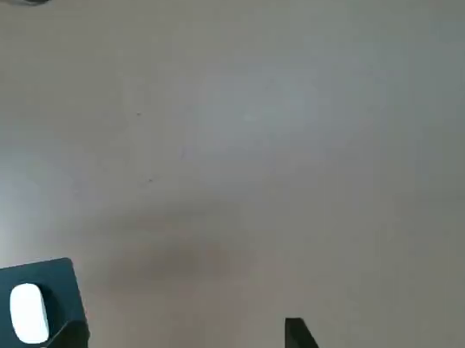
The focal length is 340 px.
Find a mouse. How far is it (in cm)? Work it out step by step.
Position in the image: (27, 312)
Opposite edges: (22, 283), (33, 344)
Size in pixels = sqrt((33 - 22)^2 + (344 - 283)^2) = 62 px
Physical size ≈ 11.2 cm
Distance from the camera = focal length * physical size / size in pixels = 340 * 11.2 / 62 = 61.4 cm
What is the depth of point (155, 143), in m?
0.568
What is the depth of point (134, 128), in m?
0.565
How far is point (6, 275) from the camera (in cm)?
60.5
